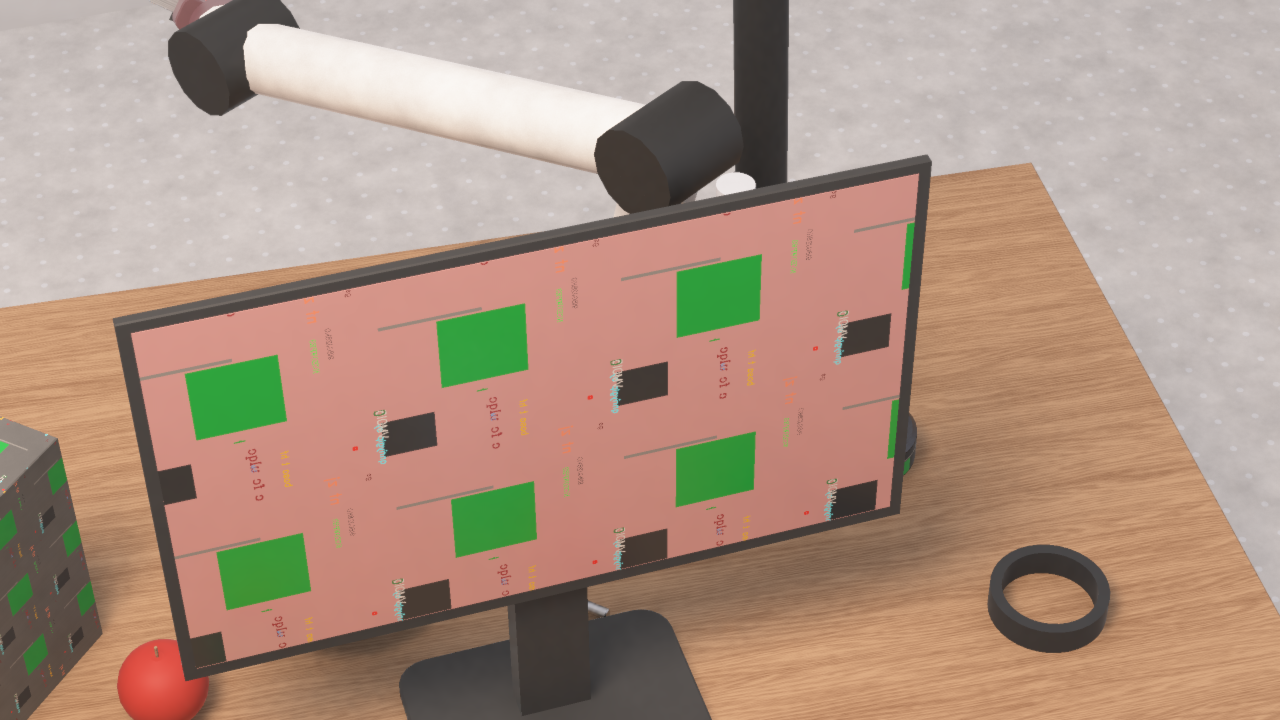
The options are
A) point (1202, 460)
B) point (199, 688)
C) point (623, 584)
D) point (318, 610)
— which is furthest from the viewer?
point (1202, 460)

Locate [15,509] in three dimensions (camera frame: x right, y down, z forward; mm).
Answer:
(-452, 108, 1779)

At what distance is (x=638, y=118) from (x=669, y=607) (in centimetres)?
39.0

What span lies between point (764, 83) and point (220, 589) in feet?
2.15

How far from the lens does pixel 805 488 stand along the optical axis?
70.19 inches

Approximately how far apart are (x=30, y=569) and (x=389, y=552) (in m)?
0.31

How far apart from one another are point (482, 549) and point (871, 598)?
39.0 cm

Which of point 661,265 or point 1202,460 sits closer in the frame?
point 661,265

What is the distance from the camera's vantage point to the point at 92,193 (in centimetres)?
369.4

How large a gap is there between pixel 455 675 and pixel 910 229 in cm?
52.8

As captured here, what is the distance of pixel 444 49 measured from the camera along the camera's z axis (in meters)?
3.97

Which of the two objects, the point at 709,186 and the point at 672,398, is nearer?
the point at 672,398

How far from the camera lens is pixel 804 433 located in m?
1.75

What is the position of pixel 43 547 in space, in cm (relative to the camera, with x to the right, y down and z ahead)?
(-44.4, 14.0, 182.8)

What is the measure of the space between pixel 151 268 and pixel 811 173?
39.04 inches

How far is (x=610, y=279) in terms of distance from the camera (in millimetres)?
1593

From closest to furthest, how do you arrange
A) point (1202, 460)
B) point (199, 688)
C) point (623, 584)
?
point (199, 688)
point (623, 584)
point (1202, 460)

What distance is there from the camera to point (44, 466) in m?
1.80

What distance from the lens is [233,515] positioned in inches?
64.08

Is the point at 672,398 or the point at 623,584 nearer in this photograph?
the point at 672,398

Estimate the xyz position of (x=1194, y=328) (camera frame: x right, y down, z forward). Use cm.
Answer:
(77.9, -4.4, 345.1)

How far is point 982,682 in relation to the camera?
1.90m

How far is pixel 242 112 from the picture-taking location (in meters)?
3.84
